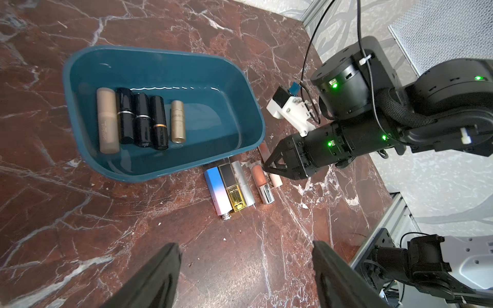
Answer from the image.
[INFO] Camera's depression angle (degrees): 53
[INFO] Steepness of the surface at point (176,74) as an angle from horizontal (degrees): 82
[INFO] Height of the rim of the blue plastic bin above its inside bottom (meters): 0.063
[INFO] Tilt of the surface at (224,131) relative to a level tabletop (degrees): 1
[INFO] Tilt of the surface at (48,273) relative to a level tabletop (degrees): 0
